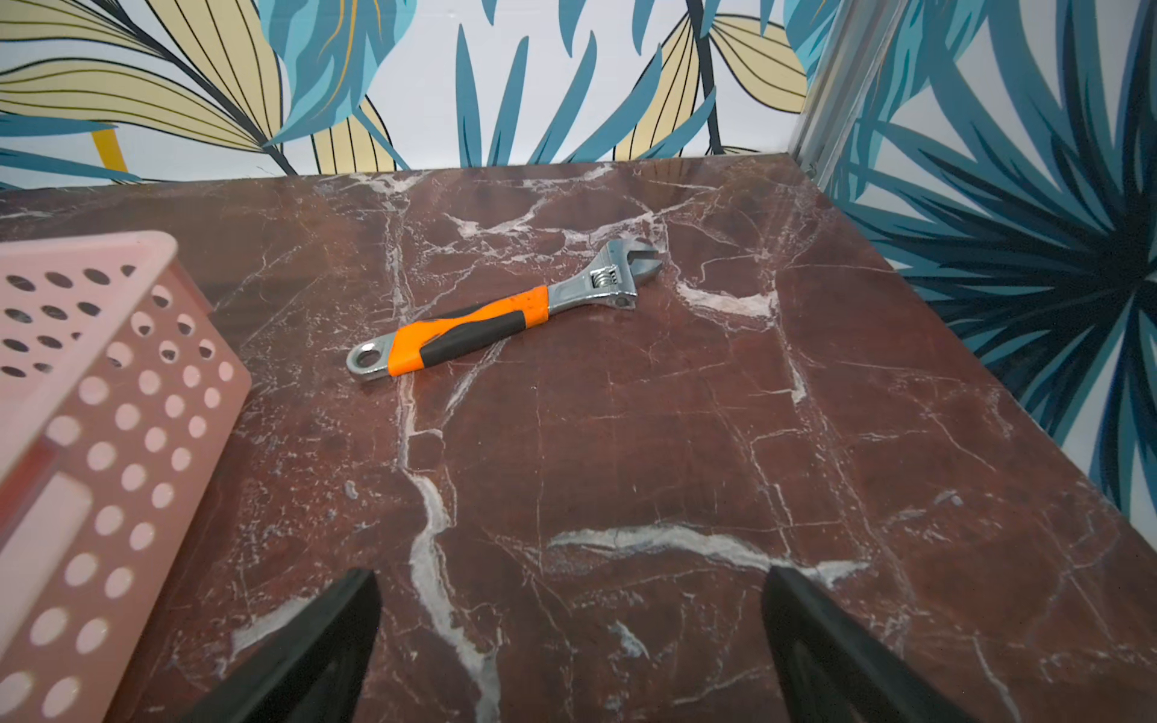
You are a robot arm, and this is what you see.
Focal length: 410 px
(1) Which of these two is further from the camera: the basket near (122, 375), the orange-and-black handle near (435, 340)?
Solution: The orange-and-black handle.
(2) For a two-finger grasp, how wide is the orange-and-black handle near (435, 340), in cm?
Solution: 2.5 centimetres.
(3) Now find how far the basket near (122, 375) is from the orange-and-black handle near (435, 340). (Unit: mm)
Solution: 120 millimetres.
